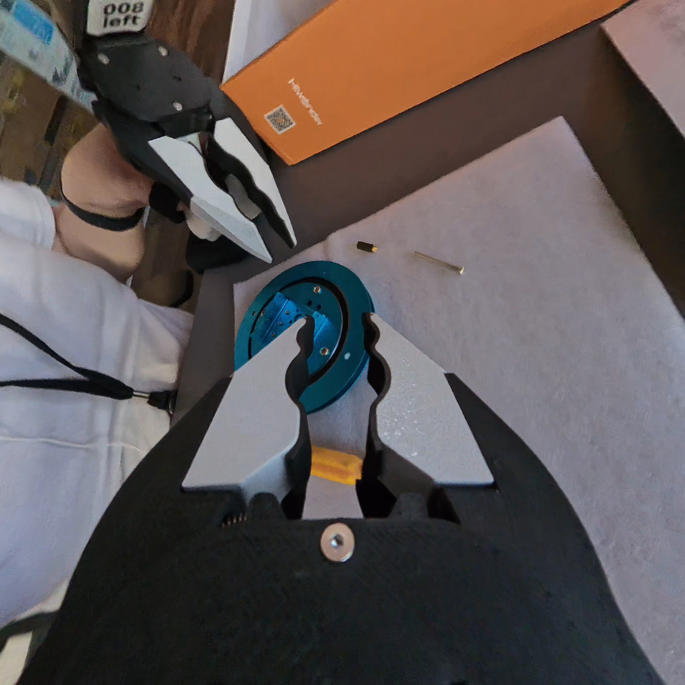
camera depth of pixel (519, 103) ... 0.191 m
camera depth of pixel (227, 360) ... 0.278 m
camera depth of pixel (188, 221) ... 0.235 m
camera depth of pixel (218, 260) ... 0.306 m
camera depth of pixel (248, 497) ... 0.064 m
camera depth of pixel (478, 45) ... 0.192 m
